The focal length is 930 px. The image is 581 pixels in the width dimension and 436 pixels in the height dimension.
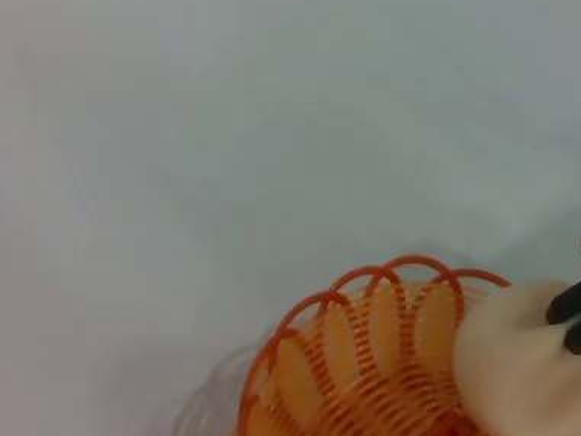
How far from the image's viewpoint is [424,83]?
60.2 cm

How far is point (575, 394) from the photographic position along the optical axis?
0.32 m

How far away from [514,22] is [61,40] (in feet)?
1.23

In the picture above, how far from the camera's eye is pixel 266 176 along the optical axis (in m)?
0.48

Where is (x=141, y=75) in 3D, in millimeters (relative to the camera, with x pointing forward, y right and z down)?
(496, -79, -76)

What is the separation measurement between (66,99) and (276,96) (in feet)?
0.40

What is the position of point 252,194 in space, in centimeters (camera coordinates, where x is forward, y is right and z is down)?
(46.2, -1.9, -1.2)

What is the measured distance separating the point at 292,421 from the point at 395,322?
65 mm

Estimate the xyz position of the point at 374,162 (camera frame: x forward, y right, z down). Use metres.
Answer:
(0.519, 0.047, -0.031)

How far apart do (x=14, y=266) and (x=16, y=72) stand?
0.12 meters

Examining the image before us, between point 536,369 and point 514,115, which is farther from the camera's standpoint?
point 514,115

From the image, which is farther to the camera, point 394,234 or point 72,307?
point 394,234

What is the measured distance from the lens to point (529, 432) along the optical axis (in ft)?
1.05

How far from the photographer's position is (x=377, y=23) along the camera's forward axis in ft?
2.07

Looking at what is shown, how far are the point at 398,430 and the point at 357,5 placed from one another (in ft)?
1.16

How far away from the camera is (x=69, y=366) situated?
35.7cm

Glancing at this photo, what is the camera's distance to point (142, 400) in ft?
1.18

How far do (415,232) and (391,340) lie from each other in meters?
0.11

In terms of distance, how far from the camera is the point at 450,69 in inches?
24.63

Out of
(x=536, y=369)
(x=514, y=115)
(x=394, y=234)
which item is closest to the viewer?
(x=536, y=369)

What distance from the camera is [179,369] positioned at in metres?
0.37

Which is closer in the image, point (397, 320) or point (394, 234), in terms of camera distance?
point (397, 320)

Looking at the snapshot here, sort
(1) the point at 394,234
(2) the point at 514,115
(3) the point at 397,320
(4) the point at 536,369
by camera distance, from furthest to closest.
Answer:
(2) the point at 514,115 → (1) the point at 394,234 → (3) the point at 397,320 → (4) the point at 536,369
